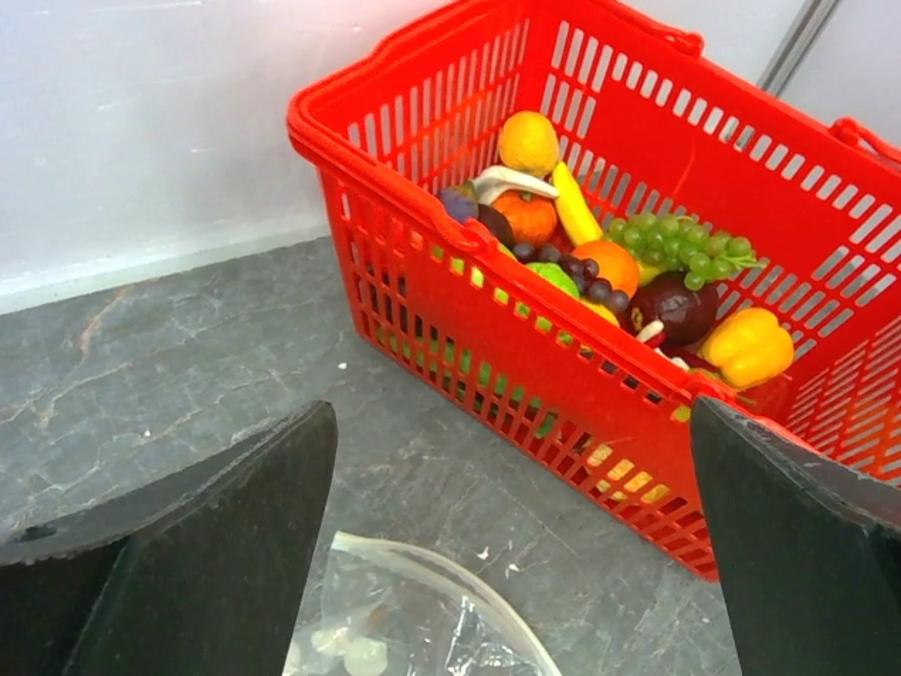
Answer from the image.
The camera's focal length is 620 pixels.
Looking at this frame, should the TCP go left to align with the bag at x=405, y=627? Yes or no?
Yes.
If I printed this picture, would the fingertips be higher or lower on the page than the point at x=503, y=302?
Lower.
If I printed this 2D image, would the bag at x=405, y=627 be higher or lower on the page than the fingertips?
Lower.
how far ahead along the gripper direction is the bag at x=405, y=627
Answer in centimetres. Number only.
3.7
